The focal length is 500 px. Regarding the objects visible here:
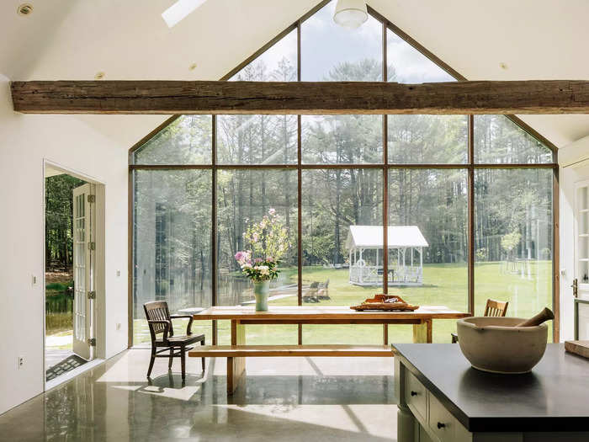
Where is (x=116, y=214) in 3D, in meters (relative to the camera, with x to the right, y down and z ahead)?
(-2.28, -0.09, 6.45)

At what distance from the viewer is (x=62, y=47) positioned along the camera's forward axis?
14.2ft

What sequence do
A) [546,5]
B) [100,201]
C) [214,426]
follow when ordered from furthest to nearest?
[100,201]
[546,5]
[214,426]

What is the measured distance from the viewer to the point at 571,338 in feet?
20.4

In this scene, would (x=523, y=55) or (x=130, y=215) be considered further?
(x=130, y=215)

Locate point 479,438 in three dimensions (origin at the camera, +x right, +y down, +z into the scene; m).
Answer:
(0.49, 0.58, 1.34)

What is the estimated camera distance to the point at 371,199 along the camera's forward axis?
6699mm

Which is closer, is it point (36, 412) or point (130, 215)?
point (36, 412)

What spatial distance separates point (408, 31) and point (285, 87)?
3.06m

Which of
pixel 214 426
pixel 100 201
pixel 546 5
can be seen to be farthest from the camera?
pixel 100 201

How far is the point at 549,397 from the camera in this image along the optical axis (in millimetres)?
1522

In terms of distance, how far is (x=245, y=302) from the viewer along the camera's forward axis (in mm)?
6703

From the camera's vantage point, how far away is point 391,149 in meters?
6.70

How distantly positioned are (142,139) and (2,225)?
9.43 ft

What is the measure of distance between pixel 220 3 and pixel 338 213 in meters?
2.95

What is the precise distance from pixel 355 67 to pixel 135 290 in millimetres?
4219

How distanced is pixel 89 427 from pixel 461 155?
17.5 ft

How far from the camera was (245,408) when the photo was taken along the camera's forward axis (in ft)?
14.0

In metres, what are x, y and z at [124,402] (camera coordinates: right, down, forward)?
(-1.51, 1.61, 4.48)

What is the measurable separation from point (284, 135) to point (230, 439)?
4152mm

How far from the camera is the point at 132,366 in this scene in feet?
19.0

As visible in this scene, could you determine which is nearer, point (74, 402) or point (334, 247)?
point (74, 402)

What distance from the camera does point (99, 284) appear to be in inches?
240
